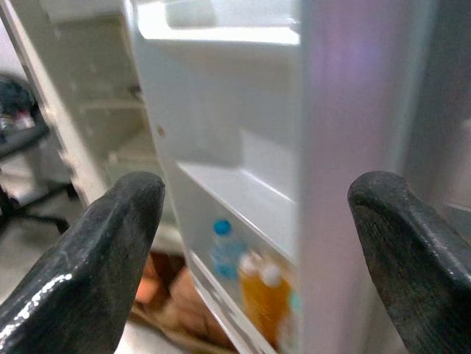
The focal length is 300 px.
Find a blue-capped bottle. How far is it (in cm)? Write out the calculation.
Position in the image: (229, 246)
Endpoints: (212, 247), (246, 250)
Span in pixels = sqrt((246 - 212)^2 + (250 - 247)^2) = 34 px
True span ≈ 6.6 cm
Depth = focal length * true span / span in pixels = 300 * 6.6 / 34 = 58.2 cm
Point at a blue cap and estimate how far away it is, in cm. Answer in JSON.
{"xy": [221, 228], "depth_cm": 52.6}
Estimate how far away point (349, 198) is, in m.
0.098
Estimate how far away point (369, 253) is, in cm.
9.0
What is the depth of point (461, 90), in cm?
19.9
